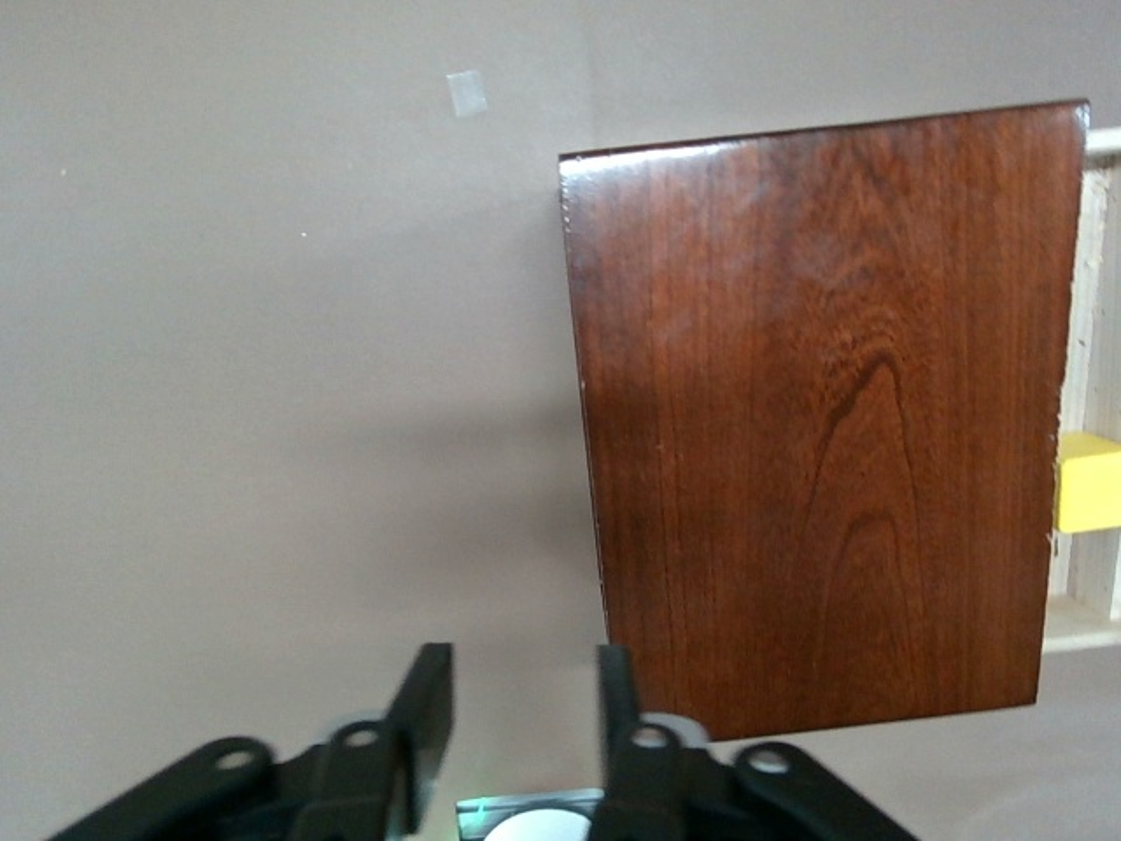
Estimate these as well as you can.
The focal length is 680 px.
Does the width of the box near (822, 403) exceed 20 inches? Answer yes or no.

No.

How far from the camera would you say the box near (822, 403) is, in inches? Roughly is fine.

14 inches.

